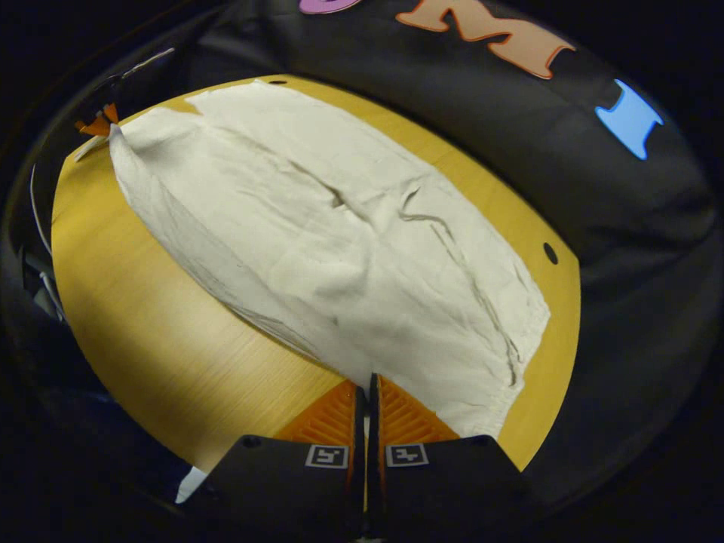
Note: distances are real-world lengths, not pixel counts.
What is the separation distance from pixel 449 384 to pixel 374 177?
0.301 m

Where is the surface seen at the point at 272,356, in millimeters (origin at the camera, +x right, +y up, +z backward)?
(-75, -80, -181)

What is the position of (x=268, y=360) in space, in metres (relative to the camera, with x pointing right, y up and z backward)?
(-0.078, -0.084, -0.178)

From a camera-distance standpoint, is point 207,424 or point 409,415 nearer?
point 409,415

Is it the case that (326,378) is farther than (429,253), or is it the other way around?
(429,253)

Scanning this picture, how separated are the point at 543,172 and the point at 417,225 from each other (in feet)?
1.337

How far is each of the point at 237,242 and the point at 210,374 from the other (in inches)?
5.59

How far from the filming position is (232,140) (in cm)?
27.9

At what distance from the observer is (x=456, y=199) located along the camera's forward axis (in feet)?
1.151

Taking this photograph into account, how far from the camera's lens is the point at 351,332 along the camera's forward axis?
20.6cm

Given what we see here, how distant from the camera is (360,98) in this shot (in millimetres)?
480

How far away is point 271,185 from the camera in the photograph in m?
0.257

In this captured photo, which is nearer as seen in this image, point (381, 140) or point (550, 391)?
point (550, 391)

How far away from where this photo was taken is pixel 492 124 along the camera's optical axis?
38.5 centimetres

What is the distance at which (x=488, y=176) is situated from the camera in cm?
46.8

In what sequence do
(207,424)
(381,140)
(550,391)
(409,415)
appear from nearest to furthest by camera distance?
(409,415) → (207,424) → (550,391) → (381,140)

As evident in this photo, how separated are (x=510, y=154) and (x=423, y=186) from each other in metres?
0.304

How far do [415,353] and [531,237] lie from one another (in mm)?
404

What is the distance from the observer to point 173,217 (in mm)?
202

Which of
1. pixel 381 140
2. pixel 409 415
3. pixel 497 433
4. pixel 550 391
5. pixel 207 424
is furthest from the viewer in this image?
pixel 381 140

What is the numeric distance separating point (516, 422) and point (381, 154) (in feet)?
1.607

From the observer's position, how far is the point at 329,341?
0.197 meters

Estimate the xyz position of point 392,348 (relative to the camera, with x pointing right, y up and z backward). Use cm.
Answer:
(2.8, -8.0, -21.0)
